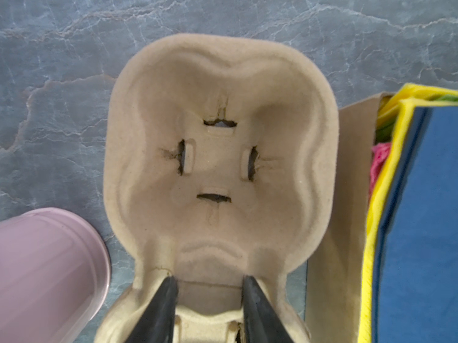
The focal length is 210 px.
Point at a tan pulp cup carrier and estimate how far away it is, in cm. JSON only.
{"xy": [220, 151], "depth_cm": 13.4}
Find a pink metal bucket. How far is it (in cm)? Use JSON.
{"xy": [10, 284], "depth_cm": 9.3}
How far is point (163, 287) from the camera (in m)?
0.08
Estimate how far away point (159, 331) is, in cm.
6.4
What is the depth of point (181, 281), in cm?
8.9
